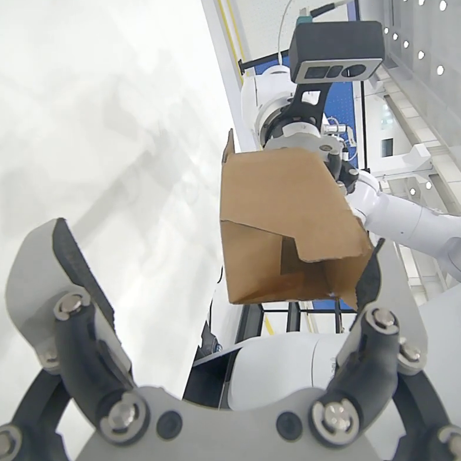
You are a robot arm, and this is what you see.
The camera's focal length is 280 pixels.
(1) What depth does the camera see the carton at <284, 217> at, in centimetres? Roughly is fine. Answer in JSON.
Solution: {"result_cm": 17}
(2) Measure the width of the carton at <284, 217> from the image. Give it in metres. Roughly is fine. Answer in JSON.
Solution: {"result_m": 0.08}
